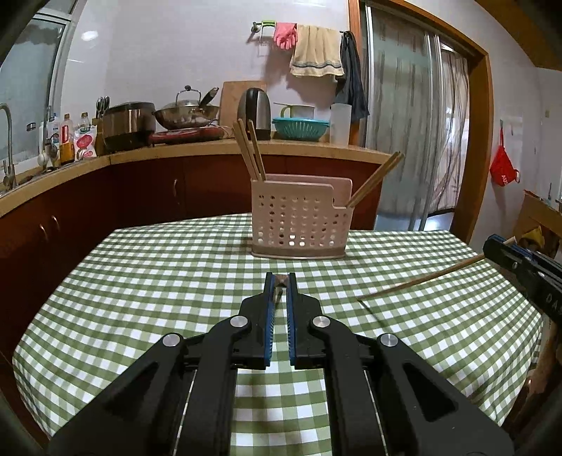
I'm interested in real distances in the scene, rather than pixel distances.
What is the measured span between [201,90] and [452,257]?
1423mm

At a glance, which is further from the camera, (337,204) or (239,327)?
(337,204)

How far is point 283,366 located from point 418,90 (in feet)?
6.620

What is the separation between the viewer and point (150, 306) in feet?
0.863

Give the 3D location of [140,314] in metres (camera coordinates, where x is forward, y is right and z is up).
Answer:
(0.243, -0.200, -0.126)

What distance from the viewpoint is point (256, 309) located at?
0.088 m

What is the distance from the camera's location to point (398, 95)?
4.269ft

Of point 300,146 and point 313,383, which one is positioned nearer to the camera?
point 313,383

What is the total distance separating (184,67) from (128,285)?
4.334 feet

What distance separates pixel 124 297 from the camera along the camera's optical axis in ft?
0.870

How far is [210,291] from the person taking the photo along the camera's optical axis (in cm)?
31.1

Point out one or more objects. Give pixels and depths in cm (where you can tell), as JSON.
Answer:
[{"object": "thin metal-looking utensil", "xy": [279, 291]}, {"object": "worktop", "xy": [141, 281], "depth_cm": 31.0}, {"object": "pale pink perforated utensil holder", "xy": [301, 220], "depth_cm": 37.4}]

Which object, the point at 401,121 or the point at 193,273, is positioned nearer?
the point at 193,273

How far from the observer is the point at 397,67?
1.195 m

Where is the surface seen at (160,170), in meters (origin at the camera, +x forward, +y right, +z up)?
(0.697, -0.446, 0.207)

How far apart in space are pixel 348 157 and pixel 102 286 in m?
0.774

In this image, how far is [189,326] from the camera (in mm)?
243

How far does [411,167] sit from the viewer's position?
5.036ft
